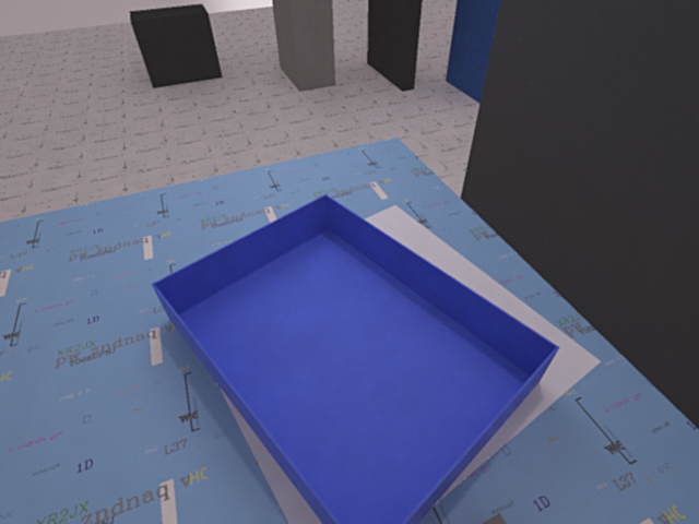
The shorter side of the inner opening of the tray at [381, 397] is 10.4 inches.
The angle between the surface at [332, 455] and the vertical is 90°.
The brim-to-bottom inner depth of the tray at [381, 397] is 2.6 inches.
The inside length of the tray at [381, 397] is 14.3 inches.
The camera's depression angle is 44°.
